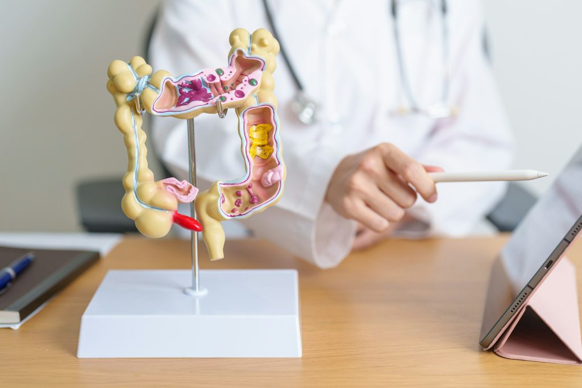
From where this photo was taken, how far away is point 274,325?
757 mm or so.
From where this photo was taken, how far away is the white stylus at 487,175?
768 mm or so.
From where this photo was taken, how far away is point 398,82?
1209 mm or so.
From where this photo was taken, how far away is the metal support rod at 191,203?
772 mm or so.
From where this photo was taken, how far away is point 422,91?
1198 mm or so.
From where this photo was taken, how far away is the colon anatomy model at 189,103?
724 mm or so.
